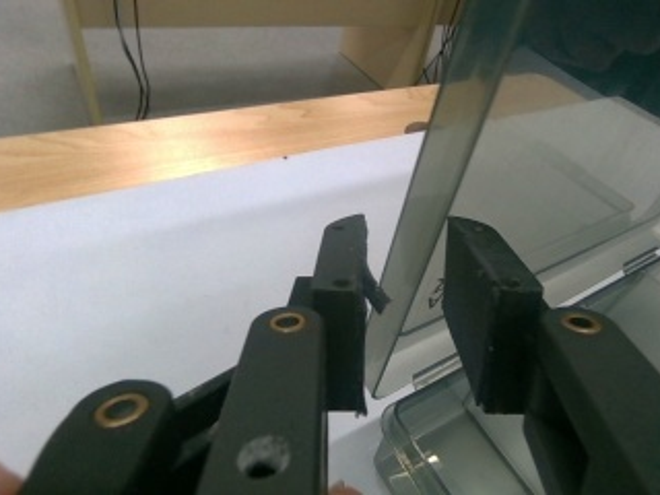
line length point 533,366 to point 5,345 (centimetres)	18.9
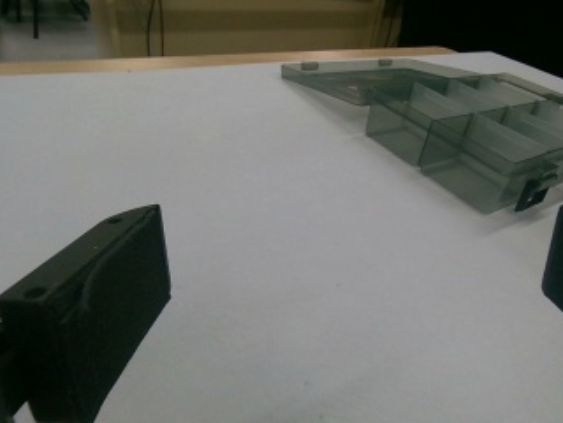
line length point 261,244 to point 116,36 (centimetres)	146.7
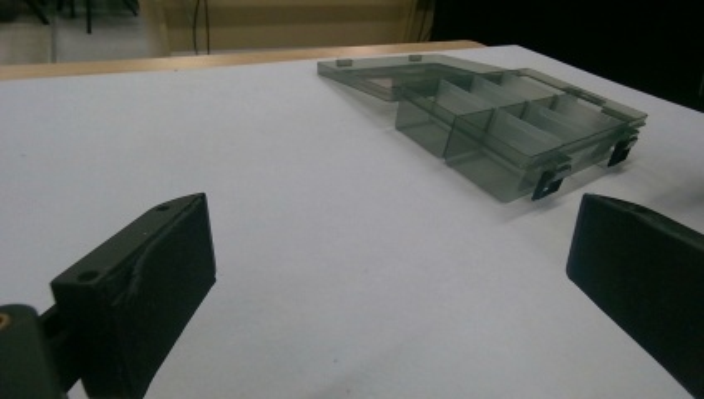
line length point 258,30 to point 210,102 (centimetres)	136.8
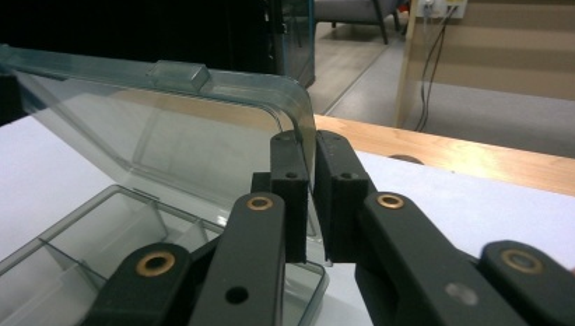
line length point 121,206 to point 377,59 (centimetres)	270.9
